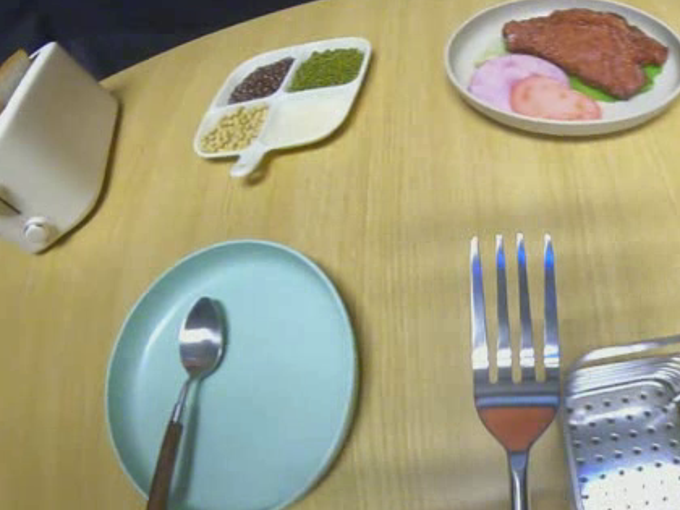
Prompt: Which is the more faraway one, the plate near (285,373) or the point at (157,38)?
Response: The point at (157,38) is deeper.

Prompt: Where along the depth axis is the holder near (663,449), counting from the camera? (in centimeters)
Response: About 22.7 centimeters from the camera.

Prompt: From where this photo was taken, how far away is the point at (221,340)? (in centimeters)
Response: Around 36.2 centimeters.

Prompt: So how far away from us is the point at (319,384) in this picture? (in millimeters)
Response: About 319 millimeters.

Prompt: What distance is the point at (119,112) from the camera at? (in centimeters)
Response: Looks like 64.4 centimeters.

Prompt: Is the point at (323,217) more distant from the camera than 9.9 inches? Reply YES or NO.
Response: YES

